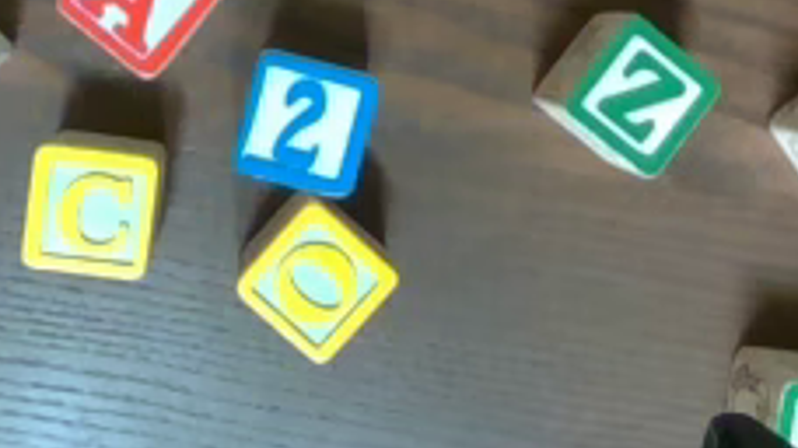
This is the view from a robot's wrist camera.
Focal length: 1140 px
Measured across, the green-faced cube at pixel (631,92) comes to 0.037 meters.
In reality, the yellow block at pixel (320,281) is 0.032 meters wide.
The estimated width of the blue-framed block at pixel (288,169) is 0.029 meters.
